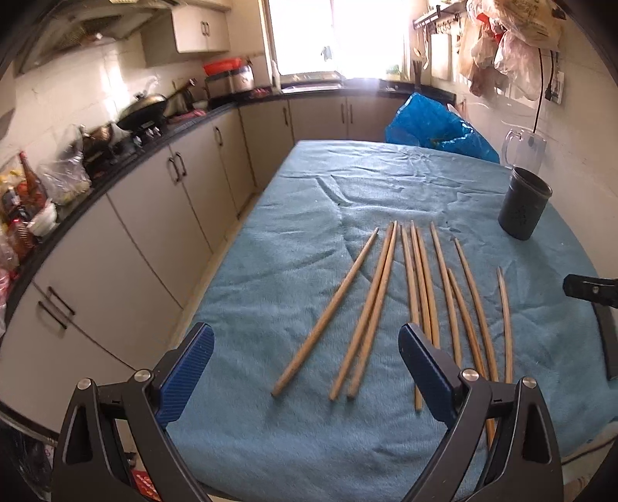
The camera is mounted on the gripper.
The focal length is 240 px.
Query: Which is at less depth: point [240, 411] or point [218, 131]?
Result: point [240, 411]
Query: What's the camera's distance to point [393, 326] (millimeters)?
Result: 213 mm
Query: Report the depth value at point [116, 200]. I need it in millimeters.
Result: 615 mm
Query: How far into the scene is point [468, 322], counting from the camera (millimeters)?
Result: 197 mm
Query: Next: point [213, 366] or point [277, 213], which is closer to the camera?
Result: point [213, 366]
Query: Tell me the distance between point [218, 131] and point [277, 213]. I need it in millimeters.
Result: 1171 mm
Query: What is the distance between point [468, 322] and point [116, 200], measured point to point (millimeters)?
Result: 968 mm
